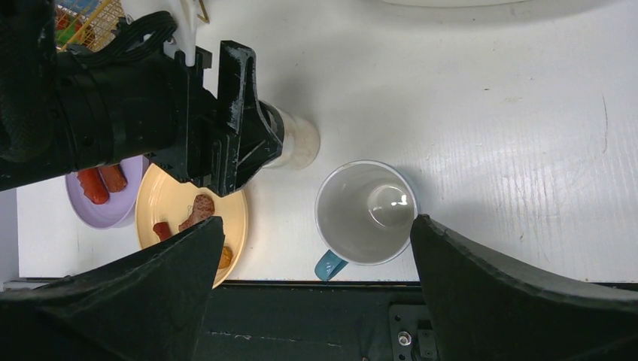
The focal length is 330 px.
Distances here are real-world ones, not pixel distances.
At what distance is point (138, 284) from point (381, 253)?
7.97 inches

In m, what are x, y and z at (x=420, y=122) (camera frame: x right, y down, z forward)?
(0.104, -0.064, 0.335)

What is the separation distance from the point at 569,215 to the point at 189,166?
31.4 centimetres

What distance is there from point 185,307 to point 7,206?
32.70 inches

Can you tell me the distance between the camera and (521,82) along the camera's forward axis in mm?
299

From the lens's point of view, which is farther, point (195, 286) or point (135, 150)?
point (135, 150)

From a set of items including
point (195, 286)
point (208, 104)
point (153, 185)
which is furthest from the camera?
point (153, 185)

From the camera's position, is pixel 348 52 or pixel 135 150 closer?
pixel 135 150

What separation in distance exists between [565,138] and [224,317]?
43.9 cm

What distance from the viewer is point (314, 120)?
38.6cm

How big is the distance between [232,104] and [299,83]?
208mm

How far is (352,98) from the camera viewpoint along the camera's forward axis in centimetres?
36.6

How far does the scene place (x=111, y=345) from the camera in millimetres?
69

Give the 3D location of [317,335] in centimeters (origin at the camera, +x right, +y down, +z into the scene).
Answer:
(-0.3, 18.0, 38.2)

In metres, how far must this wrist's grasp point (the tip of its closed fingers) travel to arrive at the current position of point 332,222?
0.13

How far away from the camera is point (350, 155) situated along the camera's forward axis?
14.46 inches

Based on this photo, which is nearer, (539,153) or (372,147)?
(539,153)

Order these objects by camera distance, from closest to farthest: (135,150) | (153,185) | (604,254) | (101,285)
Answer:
(101,285) → (135,150) → (604,254) → (153,185)

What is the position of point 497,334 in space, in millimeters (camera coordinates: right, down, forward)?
(43, 36, 78)

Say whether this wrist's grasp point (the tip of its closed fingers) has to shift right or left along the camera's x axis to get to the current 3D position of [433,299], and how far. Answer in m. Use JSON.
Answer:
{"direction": "right", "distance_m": 0.044}

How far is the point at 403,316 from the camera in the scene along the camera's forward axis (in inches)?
13.22

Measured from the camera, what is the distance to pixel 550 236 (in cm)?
28.7

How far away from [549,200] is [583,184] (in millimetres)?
28

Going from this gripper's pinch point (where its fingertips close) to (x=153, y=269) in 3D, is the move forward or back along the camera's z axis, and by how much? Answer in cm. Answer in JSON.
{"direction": "back", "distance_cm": 6.3}

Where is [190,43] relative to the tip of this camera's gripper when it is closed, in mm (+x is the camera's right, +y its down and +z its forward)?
(-71, -96, 31)

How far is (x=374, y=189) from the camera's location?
0.34m

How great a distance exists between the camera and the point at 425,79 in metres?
0.33
